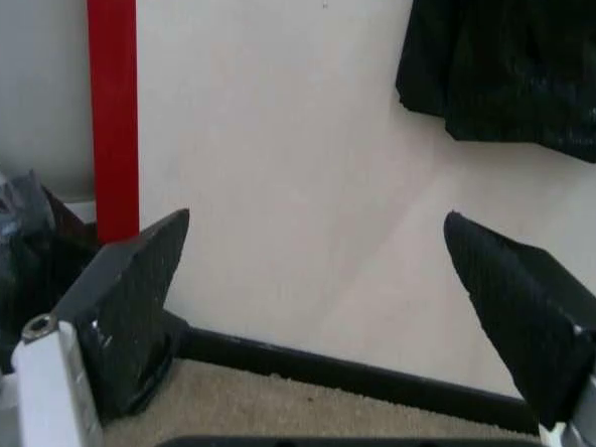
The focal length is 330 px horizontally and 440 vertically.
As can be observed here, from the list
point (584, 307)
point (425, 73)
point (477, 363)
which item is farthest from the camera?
point (477, 363)

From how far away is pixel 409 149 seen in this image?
50.5 centimetres

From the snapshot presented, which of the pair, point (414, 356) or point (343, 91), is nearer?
point (343, 91)

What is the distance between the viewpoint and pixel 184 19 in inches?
18.66

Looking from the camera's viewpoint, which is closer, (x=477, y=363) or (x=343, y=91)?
(x=343, y=91)

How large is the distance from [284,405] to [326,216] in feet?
0.861

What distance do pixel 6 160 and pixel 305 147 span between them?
732mm

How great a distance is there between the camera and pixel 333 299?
0.582 metres

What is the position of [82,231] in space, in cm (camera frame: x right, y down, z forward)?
(-34.6, 0.9, 51.5)

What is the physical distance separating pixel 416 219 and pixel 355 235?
0.321 ft

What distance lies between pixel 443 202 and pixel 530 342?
1.534 feet

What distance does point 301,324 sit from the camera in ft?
1.967

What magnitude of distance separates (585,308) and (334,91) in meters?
0.440

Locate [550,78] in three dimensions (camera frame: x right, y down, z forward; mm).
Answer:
(317, -137, 415)

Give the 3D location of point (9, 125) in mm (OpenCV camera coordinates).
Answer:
(-641, -164, 708)

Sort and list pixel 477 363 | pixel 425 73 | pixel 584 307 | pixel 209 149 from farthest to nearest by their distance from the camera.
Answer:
pixel 477 363 > pixel 209 149 > pixel 425 73 > pixel 584 307

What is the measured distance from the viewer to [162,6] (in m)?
0.471

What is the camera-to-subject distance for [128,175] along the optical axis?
2.205ft

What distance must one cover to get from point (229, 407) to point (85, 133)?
1.879 feet

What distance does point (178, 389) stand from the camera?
0.569 meters

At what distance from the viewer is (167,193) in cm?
54.7

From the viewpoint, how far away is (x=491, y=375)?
0.606m

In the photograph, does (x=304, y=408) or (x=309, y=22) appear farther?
(x=304, y=408)
